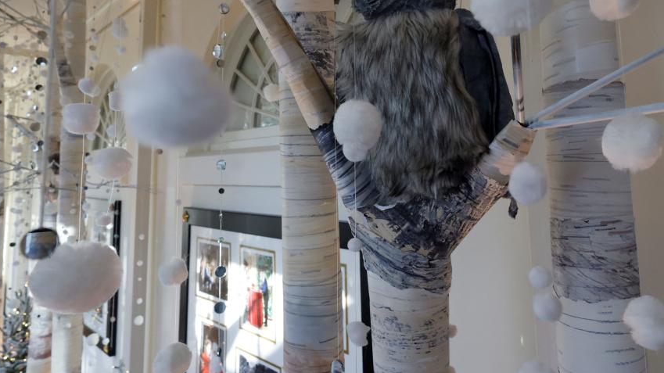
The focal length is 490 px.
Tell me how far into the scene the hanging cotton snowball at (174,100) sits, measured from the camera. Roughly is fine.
It's roughly 0.4 m from the lens.
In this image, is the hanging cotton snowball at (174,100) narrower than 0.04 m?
No.
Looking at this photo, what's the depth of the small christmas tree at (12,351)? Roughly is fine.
3.7 m.
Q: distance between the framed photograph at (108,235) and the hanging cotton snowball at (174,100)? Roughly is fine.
My estimate is 3.7 m.
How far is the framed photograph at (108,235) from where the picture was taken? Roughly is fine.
It's roughly 3.7 m from the lens.
